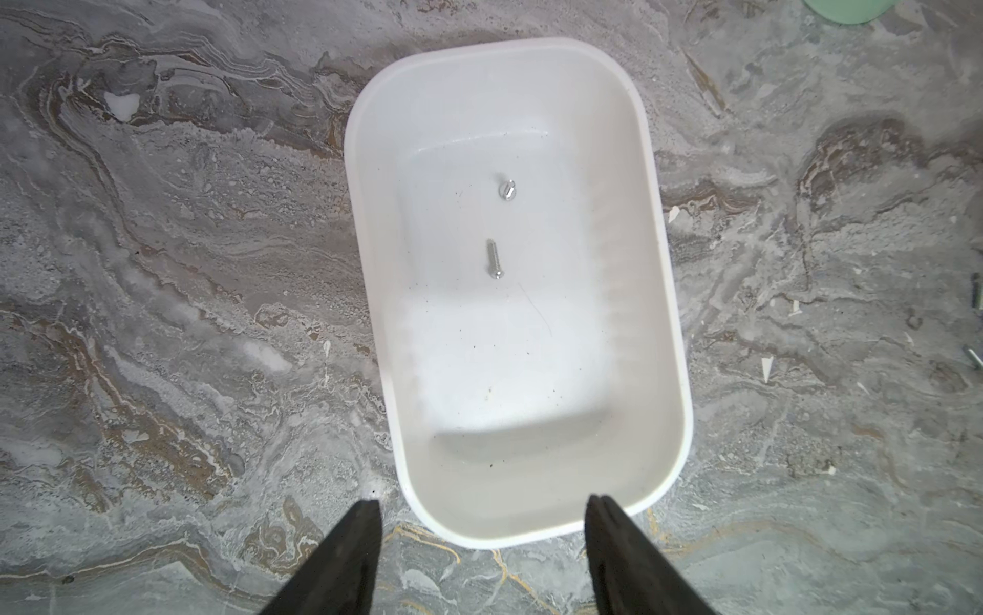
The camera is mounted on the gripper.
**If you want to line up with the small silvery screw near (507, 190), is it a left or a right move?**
right

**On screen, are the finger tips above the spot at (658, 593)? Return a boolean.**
true

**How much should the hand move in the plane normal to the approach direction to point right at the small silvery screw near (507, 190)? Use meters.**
right 0.016; up 0.052

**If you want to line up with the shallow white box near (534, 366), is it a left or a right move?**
right

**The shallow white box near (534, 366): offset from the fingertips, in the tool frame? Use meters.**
right 0.036; down 0.051; forward 0.137

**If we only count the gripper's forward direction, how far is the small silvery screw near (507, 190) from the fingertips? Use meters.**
0.183

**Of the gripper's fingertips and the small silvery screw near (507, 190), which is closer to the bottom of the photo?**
the gripper's fingertips

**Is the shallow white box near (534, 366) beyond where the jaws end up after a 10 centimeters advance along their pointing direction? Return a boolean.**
true

